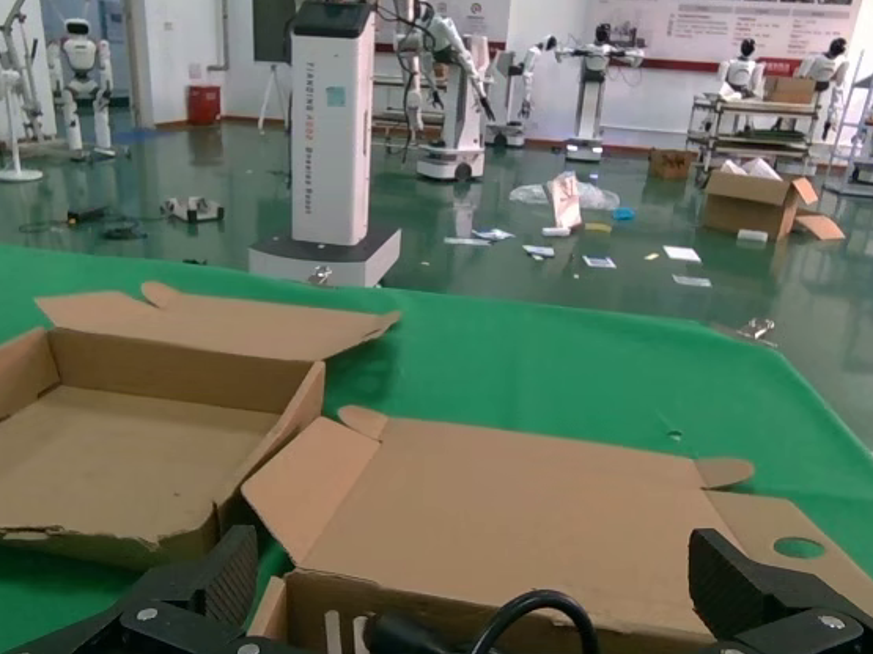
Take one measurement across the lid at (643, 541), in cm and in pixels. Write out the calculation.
Actual span ≈ 32.6 cm
Endpoints: (243, 487), (865, 571)
Apparent span = √((865 - 243)² + (571 - 487)²) = 628 px
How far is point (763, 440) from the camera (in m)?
0.51
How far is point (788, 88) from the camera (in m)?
5.99
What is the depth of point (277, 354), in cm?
50.7
